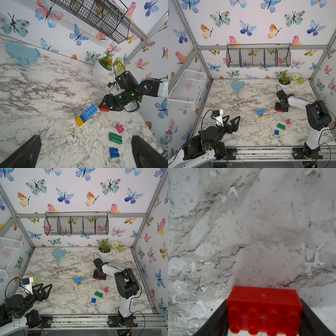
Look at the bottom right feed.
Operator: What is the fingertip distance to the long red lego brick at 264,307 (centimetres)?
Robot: 1.8 cm
